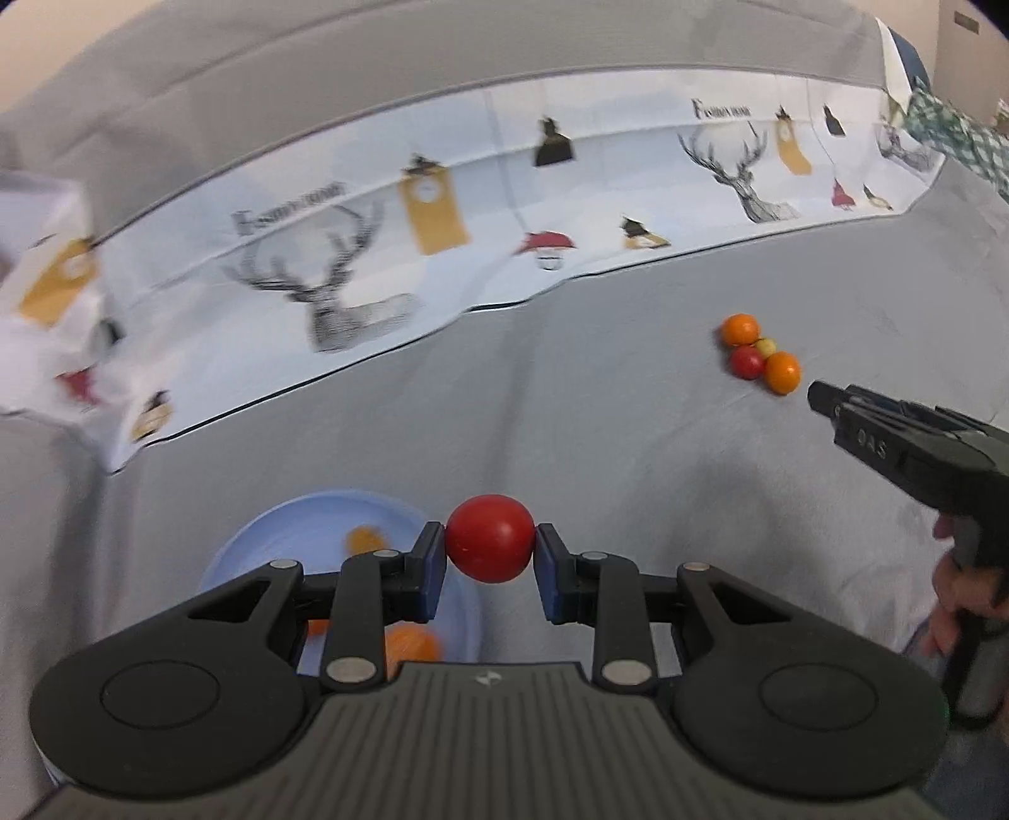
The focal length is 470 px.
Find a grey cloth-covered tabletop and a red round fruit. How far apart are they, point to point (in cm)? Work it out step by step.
Grey cloth-covered tabletop: at (631, 442), depth ~ 35.4 cm
Red round fruit: at (490, 538), depth ~ 14.0 cm
Gap across the image ~ 11.0 cm
Depth gap = 35.4 - 14.0 = 21.4 cm
Distance = sqrt(gap across the image**2 + depth gap**2) = sqrt(11.0**2 + 21.4**2) = 24.1 cm
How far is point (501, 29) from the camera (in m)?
0.401
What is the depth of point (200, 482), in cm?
36.0
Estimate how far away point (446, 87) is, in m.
0.431
